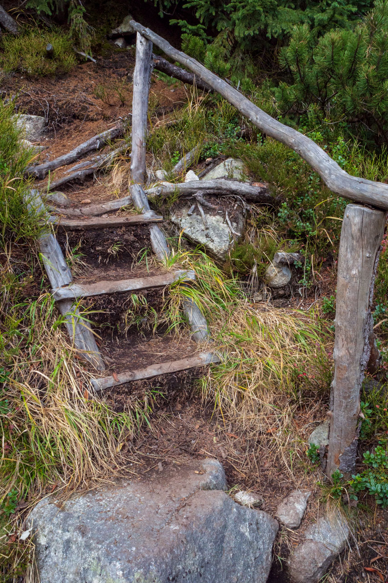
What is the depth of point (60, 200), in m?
4.117
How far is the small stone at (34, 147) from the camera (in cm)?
516.0
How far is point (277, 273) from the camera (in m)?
3.955
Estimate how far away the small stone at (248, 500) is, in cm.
267.8
